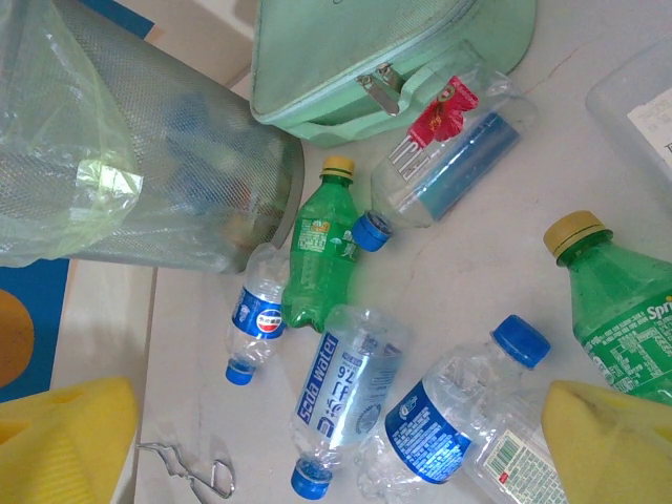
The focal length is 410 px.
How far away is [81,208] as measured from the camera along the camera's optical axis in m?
0.326

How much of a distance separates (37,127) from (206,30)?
39.7 cm

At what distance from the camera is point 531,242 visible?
0.924 ft

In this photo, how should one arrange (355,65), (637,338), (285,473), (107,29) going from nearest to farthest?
(637,338) < (355,65) < (107,29) < (285,473)

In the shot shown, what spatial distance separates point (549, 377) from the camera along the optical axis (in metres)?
0.258

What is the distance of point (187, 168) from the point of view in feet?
1.216

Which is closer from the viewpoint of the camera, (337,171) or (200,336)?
(337,171)

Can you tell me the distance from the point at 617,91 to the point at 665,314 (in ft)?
0.372

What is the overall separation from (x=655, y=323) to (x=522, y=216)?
125 millimetres

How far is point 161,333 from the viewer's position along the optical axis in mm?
692

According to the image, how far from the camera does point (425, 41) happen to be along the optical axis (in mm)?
275

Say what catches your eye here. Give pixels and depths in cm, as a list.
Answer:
- green Sprite bottle (620, 315): 18.8 cm
- red label (442, 118): 28.8 cm

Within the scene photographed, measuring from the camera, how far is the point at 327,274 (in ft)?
1.184

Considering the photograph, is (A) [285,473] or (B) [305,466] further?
(A) [285,473]

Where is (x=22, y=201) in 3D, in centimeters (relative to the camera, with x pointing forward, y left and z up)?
(30.3, 23.1, 3.8)

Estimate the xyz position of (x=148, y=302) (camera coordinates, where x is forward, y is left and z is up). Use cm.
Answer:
(77.5, 35.0, -9.6)

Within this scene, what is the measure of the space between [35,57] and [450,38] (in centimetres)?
28.3

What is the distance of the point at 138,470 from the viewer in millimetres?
663
